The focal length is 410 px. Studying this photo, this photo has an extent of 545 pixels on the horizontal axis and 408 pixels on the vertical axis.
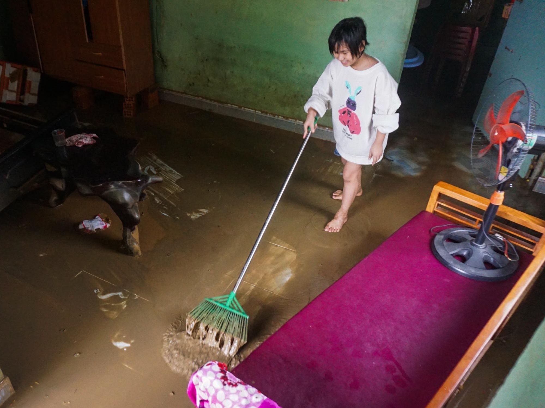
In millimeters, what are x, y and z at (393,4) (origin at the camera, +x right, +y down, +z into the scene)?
(899, -1490, 3041)

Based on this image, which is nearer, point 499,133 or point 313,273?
point 499,133

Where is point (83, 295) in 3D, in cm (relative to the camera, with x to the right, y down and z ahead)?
(-100, 48, 215)

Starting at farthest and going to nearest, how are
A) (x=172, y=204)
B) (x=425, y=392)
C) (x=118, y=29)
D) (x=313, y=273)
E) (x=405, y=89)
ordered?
(x=405, y=89)
(x=118, y=29)
(x=172, y=204)
(x=313, y=273)
(x=425, y=392)

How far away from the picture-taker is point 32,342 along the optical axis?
192 cm

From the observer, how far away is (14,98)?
155 inches

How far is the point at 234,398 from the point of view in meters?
1.12

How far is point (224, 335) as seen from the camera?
74.1 inches

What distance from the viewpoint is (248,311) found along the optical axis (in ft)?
6.99

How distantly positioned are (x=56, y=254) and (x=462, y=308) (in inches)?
85.8

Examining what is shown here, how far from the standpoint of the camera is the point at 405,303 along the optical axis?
1779 millimetres

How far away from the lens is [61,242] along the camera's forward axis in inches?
97.3

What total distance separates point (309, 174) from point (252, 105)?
1112 mm

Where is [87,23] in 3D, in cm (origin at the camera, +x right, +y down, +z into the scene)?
(-164, -160, 362)

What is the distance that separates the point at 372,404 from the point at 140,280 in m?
1.40

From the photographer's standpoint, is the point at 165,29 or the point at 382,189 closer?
the point at 382,189

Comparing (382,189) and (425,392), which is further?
(382,189)

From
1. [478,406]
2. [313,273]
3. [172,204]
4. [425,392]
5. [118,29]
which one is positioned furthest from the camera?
[118,29]

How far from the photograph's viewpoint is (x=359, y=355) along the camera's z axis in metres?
1.57

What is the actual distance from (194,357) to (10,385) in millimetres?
750

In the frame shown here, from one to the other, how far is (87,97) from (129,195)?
7.69ft

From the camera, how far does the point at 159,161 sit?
3293mm

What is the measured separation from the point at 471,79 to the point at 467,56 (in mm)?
778
